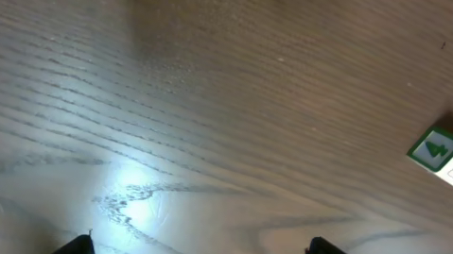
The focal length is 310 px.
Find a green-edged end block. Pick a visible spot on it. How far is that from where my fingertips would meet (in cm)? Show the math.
Where the fingertips would meet: pixel (198, 252), depth ≈ 9.5 cm
Green-edged end block: pixel (439, 144), depth ≈ 22.4 cm
Forward = object depth − fingertip depth = 22.4 − 9.5 = 12.9 cm
Right of the fingertips ≈ 17.7 cm
Down from the fingertips ≈ -3.3 cm
Distance = √(forward² + right² + down²) = √(12.9² + 17.7² + (-3.3)²) = 22.1 cm
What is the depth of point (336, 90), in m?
0.209
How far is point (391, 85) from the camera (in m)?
0.215
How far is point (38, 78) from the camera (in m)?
0.174
